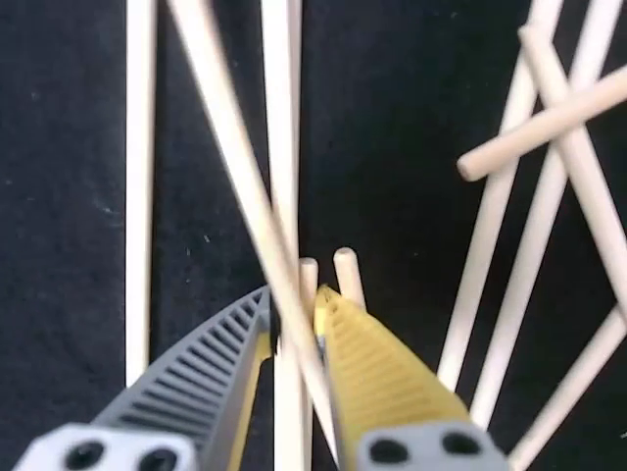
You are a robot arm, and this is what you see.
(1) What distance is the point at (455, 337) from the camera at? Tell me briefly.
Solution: 14.9 centimeters.
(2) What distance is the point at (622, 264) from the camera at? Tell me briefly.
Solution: 13.1 centimeters.
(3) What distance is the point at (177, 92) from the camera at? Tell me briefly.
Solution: 12.1 centimeters.
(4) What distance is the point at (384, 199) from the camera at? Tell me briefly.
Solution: 13.0 centimeters.
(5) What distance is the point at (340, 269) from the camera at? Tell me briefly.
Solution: 13.8 centimeters.
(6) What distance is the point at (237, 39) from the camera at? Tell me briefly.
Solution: 11.5 centimeters.
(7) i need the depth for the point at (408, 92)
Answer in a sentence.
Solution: The camera is 11.8 centimeters from the point at (408, 92).
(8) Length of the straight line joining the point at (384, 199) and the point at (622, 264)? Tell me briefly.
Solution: Around 7.2 centimeters, point to point.
